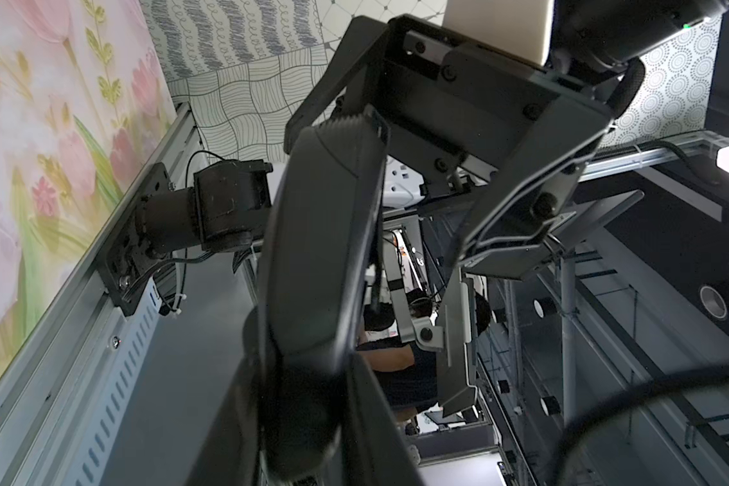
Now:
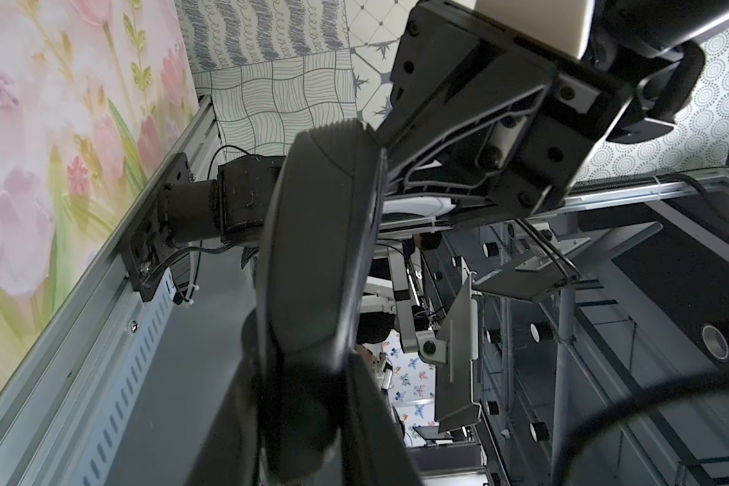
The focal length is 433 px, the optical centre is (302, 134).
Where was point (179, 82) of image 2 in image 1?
[153, 92]
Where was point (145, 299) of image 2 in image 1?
[127, 313]
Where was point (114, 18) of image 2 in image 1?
[75, 33]
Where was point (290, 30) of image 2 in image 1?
[263, 30]
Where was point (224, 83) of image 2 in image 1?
[201, 88]
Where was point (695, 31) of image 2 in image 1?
moved
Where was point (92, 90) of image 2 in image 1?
[56, 109]
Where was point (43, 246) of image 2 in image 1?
[10, 271]
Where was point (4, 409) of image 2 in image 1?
out of view
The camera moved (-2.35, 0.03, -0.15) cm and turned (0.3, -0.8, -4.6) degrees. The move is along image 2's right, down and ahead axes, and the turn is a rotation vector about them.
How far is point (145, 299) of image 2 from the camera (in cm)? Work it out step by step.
Same point in image 1: (127, 313)
Lens distortion: small, but non-square pixels can throw off triangulation
Estimated depth: about 42.4 cm
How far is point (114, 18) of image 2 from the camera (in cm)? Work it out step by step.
Same point in image 1: (75, 33)
Lens distortion: small, but non-square pixels can throw off triangulation
Estimated depth: about 45.8 cm
